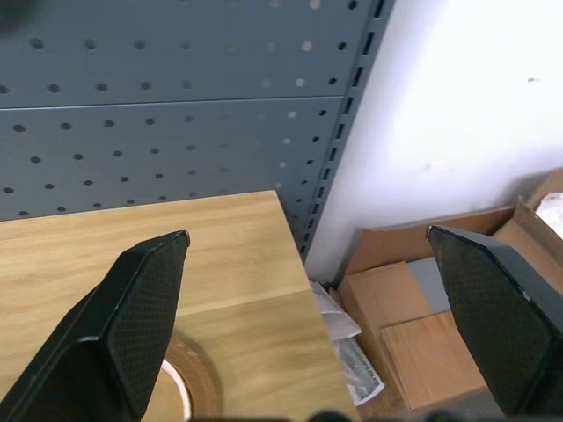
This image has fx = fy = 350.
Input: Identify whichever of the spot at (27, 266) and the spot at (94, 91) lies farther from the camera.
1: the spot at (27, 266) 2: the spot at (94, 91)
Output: 1
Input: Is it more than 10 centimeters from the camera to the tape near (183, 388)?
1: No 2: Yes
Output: 2
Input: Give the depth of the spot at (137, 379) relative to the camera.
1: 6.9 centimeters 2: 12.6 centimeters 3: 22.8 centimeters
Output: 1
